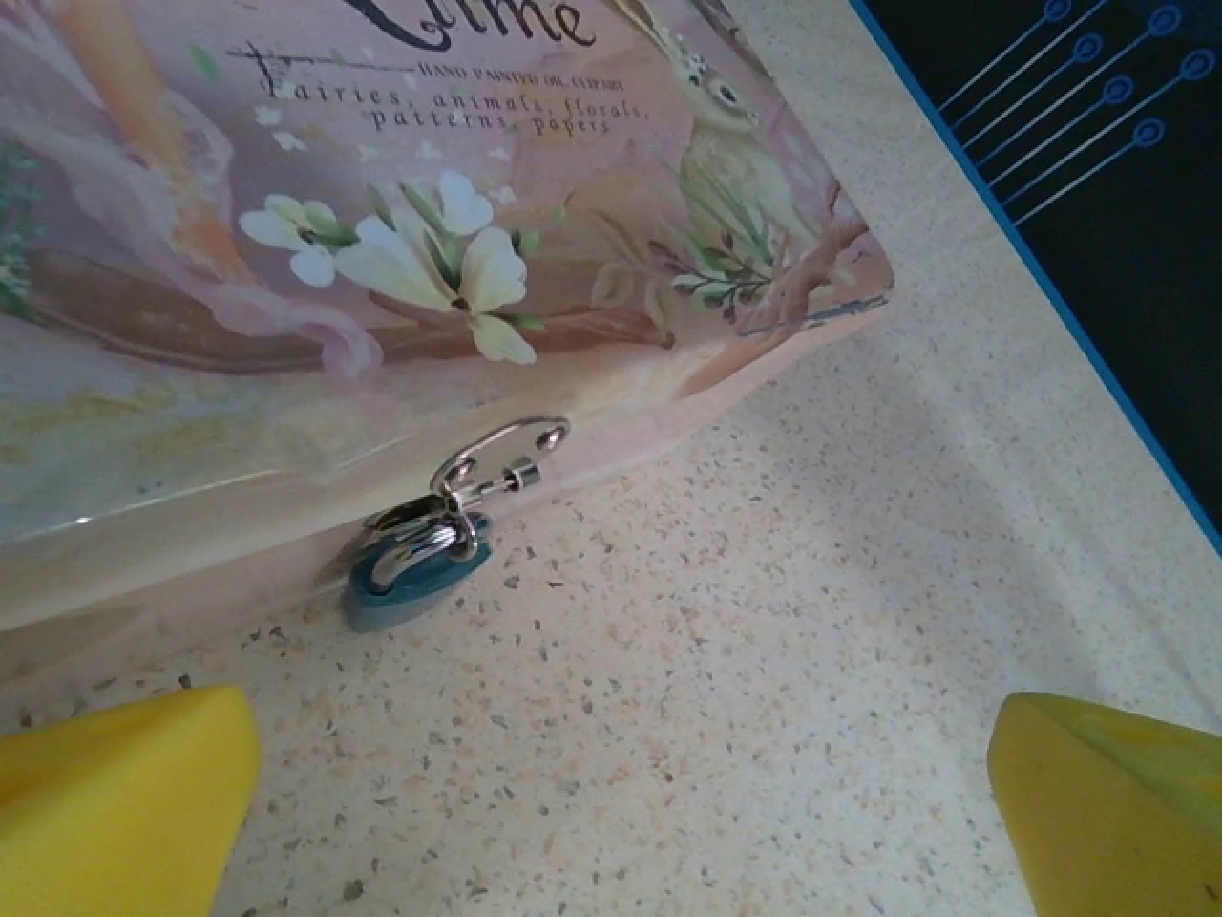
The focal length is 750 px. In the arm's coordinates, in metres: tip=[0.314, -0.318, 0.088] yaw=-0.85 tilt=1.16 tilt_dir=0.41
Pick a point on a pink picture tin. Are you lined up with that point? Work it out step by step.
Pink picture tin: pixel (440, 251)
Going straight down, the gripper lands at: (405, 805)
Offset right in the picture ≈ -0.037 m (as if seen from straight overhead; perspective puts the point's pixel right of the landing spot)
Offset up in the picture ≈ 0.054 m
Picture right, in the arm's axes = (cos(yaw), sin(yaw)) = (cos(-0.85), sin(-0.85)) = (0.660, -0.751)
Picture up, in the arm's axes = (-sin(yaw), cos(yaw)) = (0.751, 0.660)
Move = offset right × picture right + offset up × picture up = -0.037 × (0.660, -0.751) + 0.054 × (0.751, 0.660) = (0.016, 0.063) m
Target = tip + move = (0.314, -0.318) + (0.016, 0.063) = (0.330, -0.255) m
Length of the move = √(0.016² + 0.063²) = 0.065 m
Lined up (within 0.02 m)? 0.065 ≥ 0.02, so no
